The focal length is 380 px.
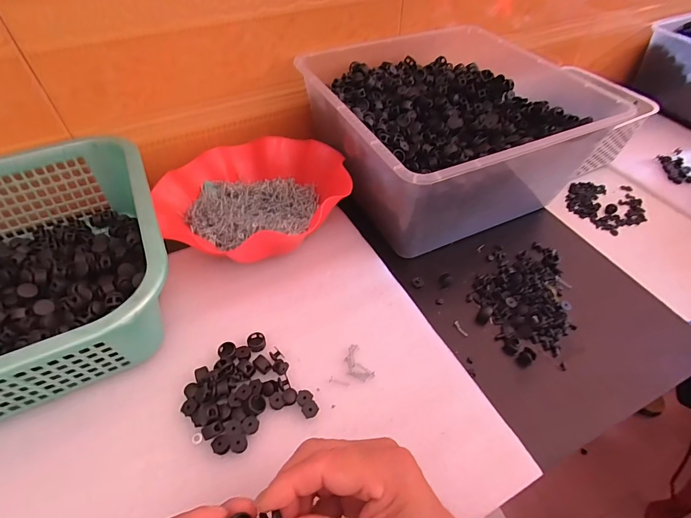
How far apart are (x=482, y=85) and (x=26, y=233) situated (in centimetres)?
63.0

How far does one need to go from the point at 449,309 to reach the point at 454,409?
4.52 inches

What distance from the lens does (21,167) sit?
0.428m

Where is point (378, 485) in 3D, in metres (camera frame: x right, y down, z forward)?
(0.018, 0.122, 0.203)

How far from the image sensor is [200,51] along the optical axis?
1.489ft

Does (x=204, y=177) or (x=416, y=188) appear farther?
(x=204, y=177)

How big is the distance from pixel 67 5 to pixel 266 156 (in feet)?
0.816

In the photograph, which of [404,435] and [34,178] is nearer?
[404,435]

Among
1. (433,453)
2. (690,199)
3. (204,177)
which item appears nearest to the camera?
(433,453)

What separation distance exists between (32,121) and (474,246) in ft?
1.752

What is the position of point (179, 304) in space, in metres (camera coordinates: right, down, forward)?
(-0.174, 0.048, 0.396)

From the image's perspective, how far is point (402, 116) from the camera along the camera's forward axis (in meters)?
0.492

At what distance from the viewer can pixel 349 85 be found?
0.504 m

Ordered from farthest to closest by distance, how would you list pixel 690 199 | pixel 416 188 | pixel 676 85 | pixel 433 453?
pixel 676 85 → pixel 690 199 → pixel 416 188 → pixel 433 453

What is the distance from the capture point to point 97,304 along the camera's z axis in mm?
360

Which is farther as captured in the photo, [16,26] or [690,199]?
[690,199]

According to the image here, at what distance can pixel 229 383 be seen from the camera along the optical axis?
33.6cm

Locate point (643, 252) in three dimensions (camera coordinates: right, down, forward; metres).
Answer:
(0.534, -0.012, 0.677)

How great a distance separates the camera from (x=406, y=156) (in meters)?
0.442

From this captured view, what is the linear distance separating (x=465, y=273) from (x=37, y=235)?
20.47 inches

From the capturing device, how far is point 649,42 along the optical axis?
2.940 feet

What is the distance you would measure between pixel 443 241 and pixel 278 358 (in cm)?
24.0

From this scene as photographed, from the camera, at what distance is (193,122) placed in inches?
20.02
